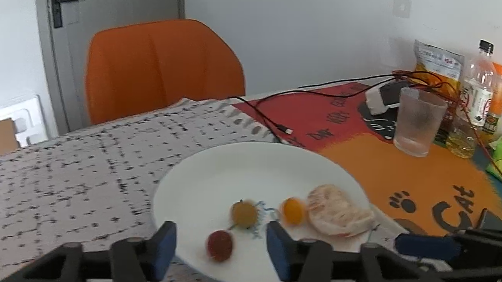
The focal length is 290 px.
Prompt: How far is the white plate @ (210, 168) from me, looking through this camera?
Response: 32.4 centimeters.

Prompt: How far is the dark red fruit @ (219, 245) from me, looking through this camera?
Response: 22.9 centimeters.

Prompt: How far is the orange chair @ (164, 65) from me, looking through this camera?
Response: 78.9 centimeters.

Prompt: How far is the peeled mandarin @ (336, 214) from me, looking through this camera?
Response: 24.1 centimeters.

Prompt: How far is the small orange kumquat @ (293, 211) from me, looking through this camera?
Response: 26.4 centimeters.

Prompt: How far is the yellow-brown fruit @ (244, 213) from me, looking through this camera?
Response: 26.4 centimeters.

